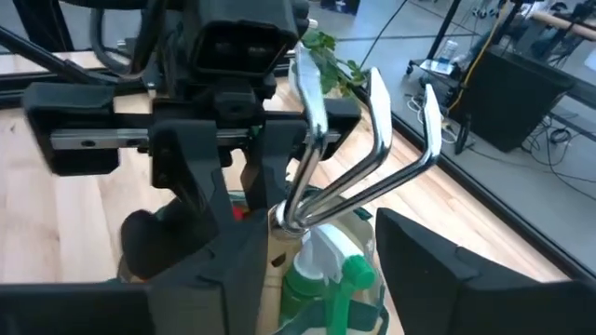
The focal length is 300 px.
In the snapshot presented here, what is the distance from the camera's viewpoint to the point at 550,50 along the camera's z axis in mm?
2154

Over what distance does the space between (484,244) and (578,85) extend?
2.215m

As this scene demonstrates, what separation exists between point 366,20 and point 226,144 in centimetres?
432.1

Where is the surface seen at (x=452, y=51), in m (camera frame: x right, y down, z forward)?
(1.502, -1.132, 2.876)

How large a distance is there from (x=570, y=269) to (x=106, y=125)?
57.7cm

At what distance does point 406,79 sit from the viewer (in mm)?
2853

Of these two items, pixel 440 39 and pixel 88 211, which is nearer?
pixel 88 211

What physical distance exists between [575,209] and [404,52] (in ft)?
7.206

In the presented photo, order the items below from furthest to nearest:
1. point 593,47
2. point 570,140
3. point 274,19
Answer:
point 570,140, point 593,47, point 274,19

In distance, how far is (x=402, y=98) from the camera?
255.9 centimetres

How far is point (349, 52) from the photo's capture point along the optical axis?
308.7cm

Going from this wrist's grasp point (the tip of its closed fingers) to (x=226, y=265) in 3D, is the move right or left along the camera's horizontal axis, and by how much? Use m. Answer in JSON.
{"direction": "left", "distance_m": 0.025}

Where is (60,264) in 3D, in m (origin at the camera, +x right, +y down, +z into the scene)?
(-0.242, 0.098, 0.311)

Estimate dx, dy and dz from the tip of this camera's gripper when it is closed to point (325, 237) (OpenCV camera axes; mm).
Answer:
(8, 23, 74)

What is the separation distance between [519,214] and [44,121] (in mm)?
588

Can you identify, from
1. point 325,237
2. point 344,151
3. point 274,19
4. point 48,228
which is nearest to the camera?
point 274,19

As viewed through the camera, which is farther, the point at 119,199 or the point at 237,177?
the point at 237,177

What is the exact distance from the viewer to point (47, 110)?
0.124 m

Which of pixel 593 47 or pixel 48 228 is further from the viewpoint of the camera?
pixel 593 47

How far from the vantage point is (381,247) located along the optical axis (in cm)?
9.9

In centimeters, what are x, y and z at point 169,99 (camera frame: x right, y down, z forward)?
(-6.5, -3.7, 15.8)

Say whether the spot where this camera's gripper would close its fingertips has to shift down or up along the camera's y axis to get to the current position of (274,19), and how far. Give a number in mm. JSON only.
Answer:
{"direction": "up", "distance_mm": 88}

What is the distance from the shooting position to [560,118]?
97.41 inches

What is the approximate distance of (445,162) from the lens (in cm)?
54.6

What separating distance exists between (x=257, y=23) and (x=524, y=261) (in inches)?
19.48

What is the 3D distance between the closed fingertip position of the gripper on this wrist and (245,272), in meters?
0.045

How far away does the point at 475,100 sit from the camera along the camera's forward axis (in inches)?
88.06
